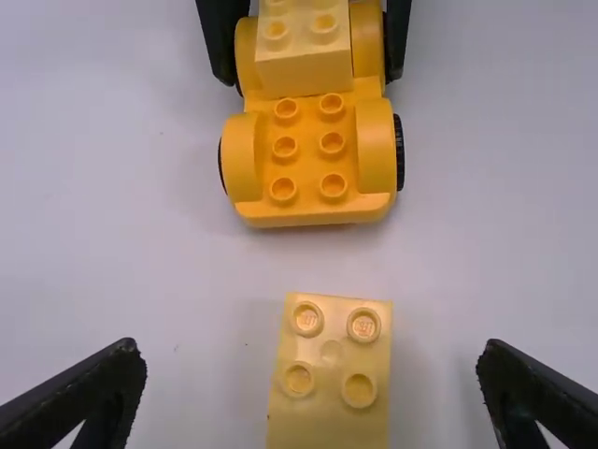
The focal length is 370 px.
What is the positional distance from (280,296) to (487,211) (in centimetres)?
8.0

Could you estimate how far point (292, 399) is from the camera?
9.8 cm

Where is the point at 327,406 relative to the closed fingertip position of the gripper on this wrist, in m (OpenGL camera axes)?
(0.005, -0.013, -0.002)

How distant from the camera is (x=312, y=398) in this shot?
98 millimetres

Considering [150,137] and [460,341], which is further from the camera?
[150,137]

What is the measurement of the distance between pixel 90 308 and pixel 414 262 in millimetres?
121

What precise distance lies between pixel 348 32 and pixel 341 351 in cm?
10.0

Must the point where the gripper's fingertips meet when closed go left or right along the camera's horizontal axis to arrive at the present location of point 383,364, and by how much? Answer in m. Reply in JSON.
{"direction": "right", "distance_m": 0.020}

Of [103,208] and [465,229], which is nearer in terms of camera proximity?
[465,229]

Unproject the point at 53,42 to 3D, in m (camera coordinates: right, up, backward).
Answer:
(-0.138, 0.101, -0.197)

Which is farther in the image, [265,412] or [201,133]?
[201,133]

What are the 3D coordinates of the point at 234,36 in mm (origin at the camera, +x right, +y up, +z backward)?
(-28, 73, -138)

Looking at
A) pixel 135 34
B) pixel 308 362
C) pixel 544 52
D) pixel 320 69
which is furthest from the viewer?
pixel 135 34

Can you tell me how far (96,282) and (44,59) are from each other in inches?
5.35

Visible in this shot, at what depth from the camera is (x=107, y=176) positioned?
159mm

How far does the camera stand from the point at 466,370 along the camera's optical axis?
0.113m

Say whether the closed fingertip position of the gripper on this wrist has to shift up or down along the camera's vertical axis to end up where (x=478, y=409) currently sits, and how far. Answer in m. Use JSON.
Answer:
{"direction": "down", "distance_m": 0.020}

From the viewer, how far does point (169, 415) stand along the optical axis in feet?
0.391

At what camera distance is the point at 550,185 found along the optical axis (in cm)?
13.1

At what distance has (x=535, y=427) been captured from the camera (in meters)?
0.080

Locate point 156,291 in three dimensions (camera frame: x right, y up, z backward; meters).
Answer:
(-0.056, -0.024, -0.136)

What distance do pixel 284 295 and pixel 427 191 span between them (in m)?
0.065

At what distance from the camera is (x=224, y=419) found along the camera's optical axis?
117 millimetres

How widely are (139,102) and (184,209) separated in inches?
2.56

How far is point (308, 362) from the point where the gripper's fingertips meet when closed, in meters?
0.007

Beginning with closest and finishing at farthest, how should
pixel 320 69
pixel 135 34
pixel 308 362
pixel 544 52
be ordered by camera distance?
pixel 308 362 < pixel 320 69 < pixel 544 52 < pixel 135 34

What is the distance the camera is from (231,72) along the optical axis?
0.465ft
